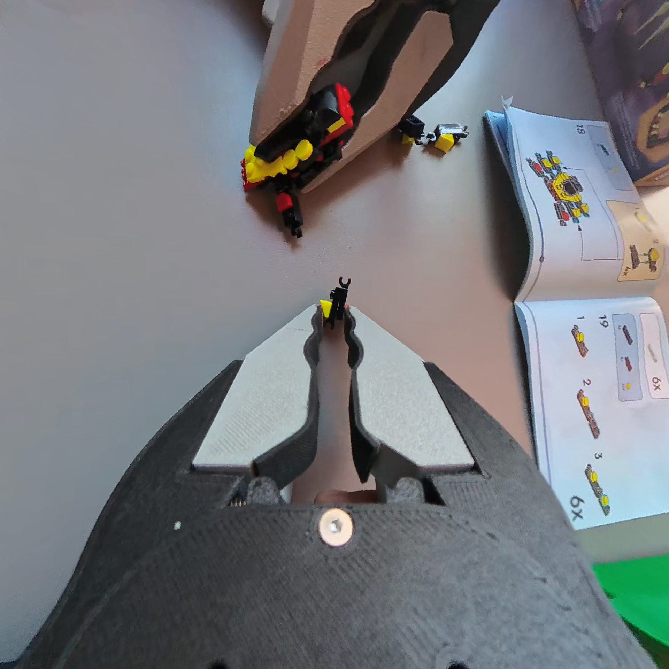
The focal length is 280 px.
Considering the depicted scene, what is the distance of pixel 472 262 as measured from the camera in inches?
6.80

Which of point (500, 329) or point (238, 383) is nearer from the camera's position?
point (238, 383)

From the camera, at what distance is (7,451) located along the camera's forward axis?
125mm

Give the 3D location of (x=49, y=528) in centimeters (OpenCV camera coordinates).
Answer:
(-12.6, 8.5, 12.4)

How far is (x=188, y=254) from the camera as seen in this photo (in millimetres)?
147

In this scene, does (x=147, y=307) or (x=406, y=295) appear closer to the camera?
(x=147, y=307)

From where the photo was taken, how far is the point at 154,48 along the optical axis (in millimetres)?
157

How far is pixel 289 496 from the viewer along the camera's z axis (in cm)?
13.7

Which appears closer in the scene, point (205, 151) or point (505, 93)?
point (205, 151)

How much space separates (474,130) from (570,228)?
8.8cm

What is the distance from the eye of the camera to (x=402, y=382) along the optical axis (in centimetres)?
8.7

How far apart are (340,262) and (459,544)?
13.7 cm

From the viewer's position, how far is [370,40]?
0.14 metres

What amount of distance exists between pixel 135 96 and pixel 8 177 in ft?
0.25

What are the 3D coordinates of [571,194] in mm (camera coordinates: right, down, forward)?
(146, -86, 172)

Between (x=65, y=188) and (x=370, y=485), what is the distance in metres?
0.22

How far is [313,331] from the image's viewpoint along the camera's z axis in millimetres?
111

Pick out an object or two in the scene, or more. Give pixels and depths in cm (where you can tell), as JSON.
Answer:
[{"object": "open instruction booklet", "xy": [579, 260], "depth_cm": 16.5}, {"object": "lego box", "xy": [630, 72], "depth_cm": 18.5}, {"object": "model", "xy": [286, 163], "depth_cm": 13.0}, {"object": "yellow wedge", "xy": [325, 308]}]
